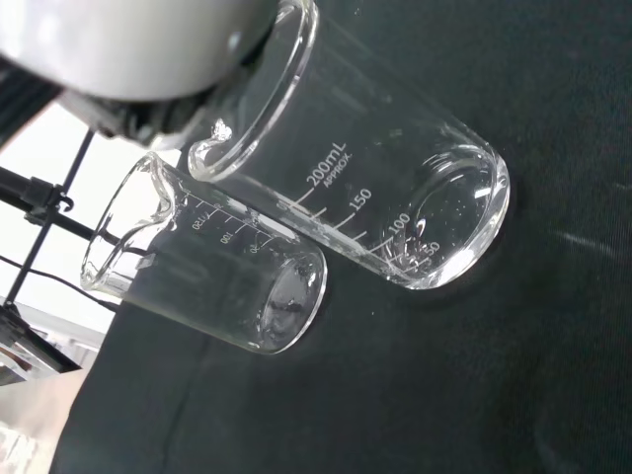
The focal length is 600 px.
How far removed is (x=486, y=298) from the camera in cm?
20.3

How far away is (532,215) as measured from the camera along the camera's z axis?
0.664ft

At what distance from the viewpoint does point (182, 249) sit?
258 millimetres

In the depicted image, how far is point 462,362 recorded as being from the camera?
19.8cm

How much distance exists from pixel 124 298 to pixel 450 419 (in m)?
0.148

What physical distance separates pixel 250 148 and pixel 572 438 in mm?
116

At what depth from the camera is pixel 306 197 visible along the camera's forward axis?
18.8 centimetres

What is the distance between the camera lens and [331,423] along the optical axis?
0.239 m

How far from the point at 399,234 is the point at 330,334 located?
8.3cm

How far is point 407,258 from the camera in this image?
0.685ft

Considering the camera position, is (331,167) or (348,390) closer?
(331,167)

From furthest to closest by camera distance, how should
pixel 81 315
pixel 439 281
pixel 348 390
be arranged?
pixel 81 315 → pixel 348 390 → pixel 439 281

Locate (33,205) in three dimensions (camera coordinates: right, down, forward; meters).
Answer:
(-0.363, -0.041, 0.774)

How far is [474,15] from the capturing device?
0.289m

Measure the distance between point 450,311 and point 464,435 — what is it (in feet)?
0.146

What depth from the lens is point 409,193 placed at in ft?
0.638

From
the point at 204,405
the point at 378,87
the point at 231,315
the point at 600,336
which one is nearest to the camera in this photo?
the point at 600,336

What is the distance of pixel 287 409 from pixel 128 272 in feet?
0.300

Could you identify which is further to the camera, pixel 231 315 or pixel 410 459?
pixel 231 315

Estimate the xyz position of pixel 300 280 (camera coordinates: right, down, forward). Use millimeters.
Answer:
(-9, 21, 293)

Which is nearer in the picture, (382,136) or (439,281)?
(382,136)

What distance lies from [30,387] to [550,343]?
726 mm

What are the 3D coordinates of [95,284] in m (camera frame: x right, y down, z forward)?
(-0.093, 0.019, 0.253)
